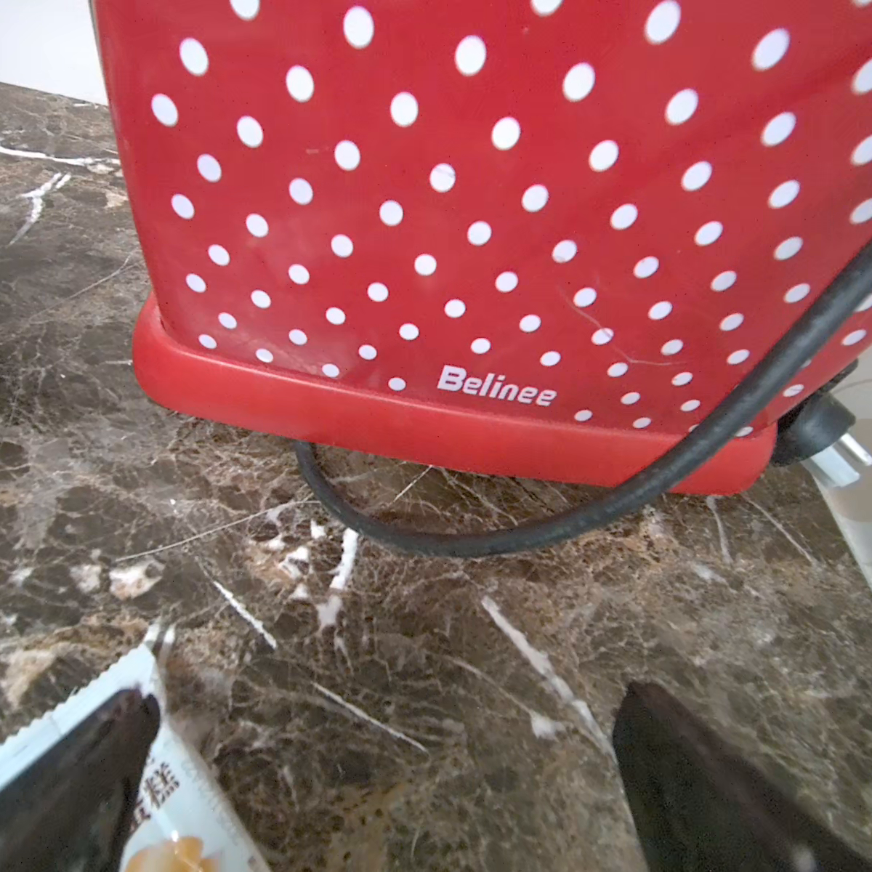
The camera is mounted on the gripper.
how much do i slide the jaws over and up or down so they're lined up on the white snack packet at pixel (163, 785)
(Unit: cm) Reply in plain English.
Adjust 5.8 centimetres left and 4.3 centimetres down.
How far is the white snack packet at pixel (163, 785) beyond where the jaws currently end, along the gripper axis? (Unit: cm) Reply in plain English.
Approx. 1.1 centimetres.
